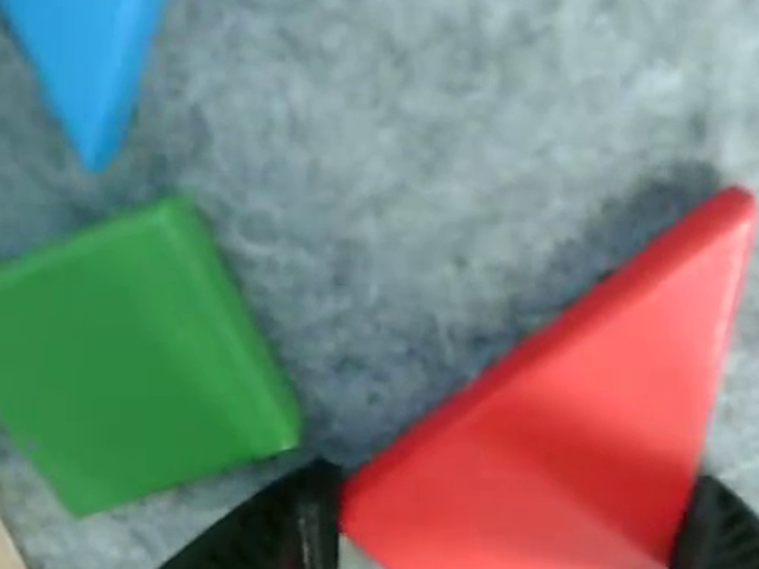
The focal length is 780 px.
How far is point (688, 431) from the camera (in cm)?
9.9
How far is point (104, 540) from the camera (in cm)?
12.2
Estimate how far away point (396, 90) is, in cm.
9.3
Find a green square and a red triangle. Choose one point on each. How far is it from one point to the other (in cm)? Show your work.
Green square: pixel (113, 346), depth: about 9.7 cm
Red triangle: pixel (523, 511), depth: about 10.8 cm
Gap in the image plane: about 5.7 cm
Depth gap = 10.8 - 9.7 = 1.1 cm
Distance = sqrt(gap in the image plane^2 + depth gap^2) = sqrt(5.7^2 + 1.1^2) = 5.8 cm
